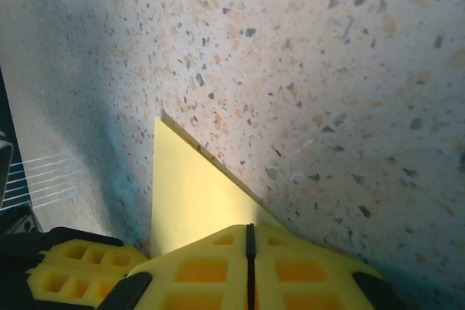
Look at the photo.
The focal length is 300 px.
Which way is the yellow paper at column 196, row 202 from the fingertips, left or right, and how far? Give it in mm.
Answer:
Roughly 21 mm left for the yellow paper at column 196, row 202.
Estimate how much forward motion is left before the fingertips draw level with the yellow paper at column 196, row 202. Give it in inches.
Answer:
About 1.0 in, forward only.
